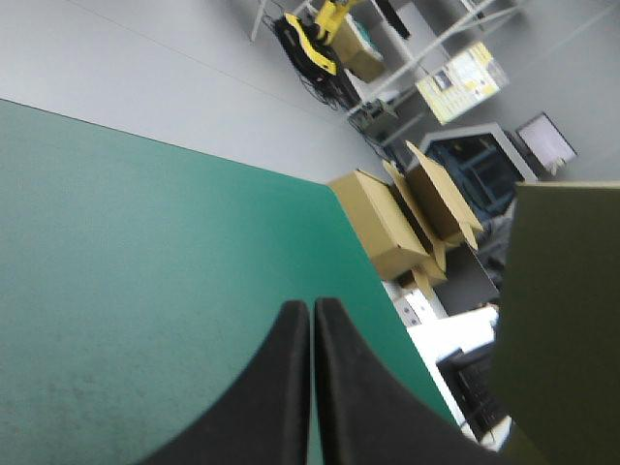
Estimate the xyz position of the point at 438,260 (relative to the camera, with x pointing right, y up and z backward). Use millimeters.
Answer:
(478, -186, -1732)

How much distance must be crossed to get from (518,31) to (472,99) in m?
0.593

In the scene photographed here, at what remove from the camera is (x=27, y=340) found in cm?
38.8

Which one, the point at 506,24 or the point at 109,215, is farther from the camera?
the point at 506,24

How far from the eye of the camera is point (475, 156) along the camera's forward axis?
375.1 centimetres

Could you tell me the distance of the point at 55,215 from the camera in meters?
0.467

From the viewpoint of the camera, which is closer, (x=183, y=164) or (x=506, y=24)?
(x=183, y=164)

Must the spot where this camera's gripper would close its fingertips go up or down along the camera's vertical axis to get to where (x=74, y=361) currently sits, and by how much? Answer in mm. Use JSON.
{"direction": "down", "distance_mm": 98}

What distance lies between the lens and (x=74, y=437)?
37.7cm

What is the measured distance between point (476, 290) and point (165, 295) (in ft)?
5.249

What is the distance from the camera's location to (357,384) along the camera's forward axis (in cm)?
7.9

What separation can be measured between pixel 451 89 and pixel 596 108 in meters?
0.999

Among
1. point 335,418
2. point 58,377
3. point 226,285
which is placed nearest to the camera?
point 335,418

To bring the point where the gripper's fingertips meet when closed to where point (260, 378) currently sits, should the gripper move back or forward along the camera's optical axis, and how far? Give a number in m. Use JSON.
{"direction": "back", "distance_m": 0.038}

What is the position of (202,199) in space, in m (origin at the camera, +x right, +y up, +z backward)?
(-0.141, 0.013, -0.654)

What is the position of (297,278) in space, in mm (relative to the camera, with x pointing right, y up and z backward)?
(-12, -108, -735)

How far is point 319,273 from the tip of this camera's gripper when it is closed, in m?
0.681

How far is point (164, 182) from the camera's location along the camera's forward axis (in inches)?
24.10

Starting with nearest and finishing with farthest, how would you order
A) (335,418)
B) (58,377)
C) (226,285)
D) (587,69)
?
(335,418) → (58,377) → (226,285) → (587,69)

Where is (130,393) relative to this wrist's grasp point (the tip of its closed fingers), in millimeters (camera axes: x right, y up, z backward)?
(-158, -134, -310)

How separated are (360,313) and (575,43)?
137.64 inches

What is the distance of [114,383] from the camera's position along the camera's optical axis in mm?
425

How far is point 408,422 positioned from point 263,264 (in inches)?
24.46

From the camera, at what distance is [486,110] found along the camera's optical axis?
12.358 feet

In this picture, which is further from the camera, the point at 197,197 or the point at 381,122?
the point at 381,122

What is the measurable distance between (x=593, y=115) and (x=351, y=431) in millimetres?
3938

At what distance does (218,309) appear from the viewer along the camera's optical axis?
56.6 centimetres
